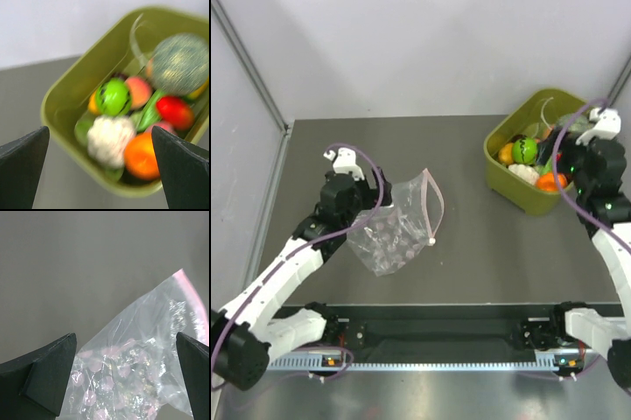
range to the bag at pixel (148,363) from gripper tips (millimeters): 216
